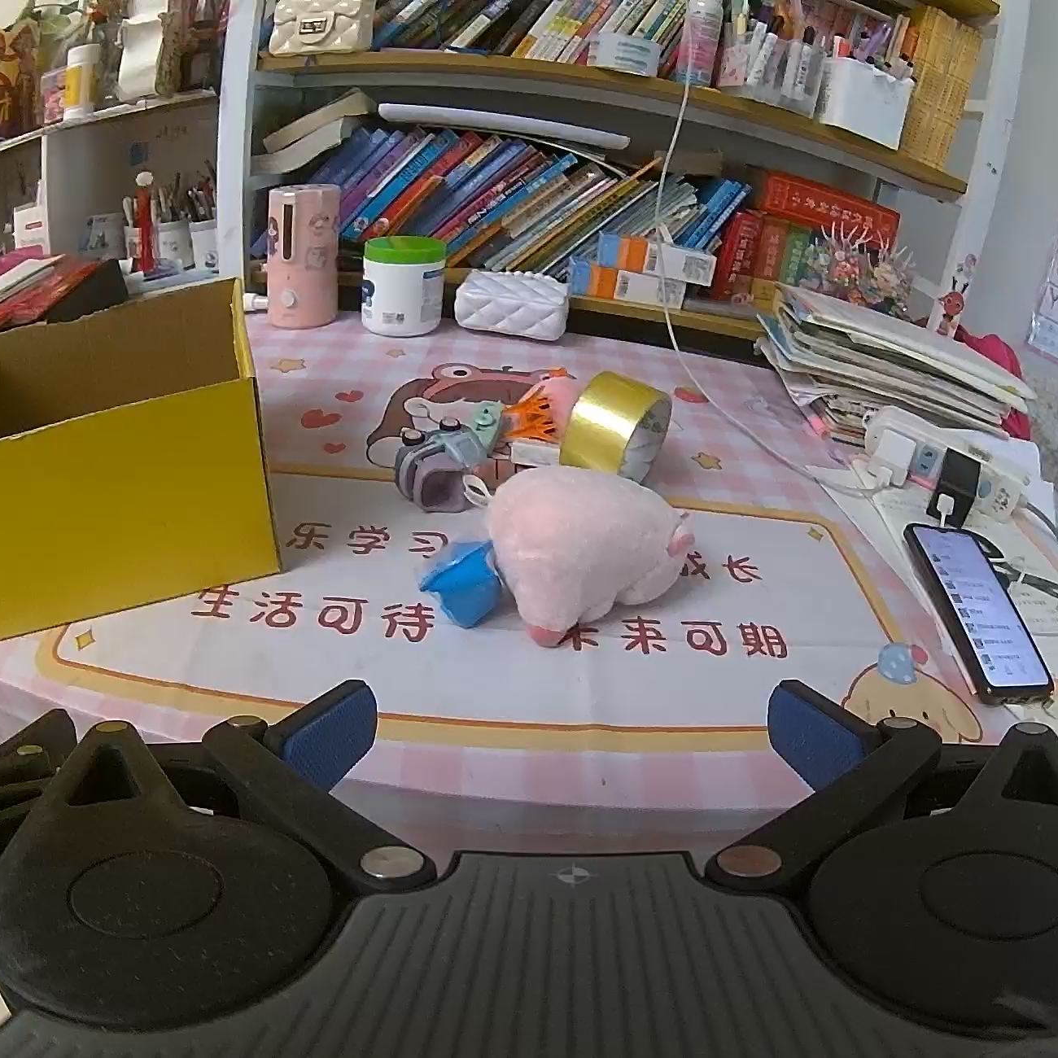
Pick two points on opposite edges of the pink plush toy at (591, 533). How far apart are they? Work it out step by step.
Real size ≈ 9.1 cm
Edges: (501, 576), (663, 499)
Size in pixels = √((663 − 501)² + (576 − 499)²) = 179 px
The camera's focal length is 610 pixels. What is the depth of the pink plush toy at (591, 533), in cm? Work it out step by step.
Depth = focal length × real size / size in pixels = 610 × 9.1 / 179 = 31.0 cm
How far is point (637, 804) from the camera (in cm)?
24.2
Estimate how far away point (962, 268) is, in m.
0.622
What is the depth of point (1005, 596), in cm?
36.5
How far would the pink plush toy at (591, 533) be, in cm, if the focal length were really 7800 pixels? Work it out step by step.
Depth = focal length × real size / size in pixels = 7800 × 9.1 / 179 = 396.5 cm
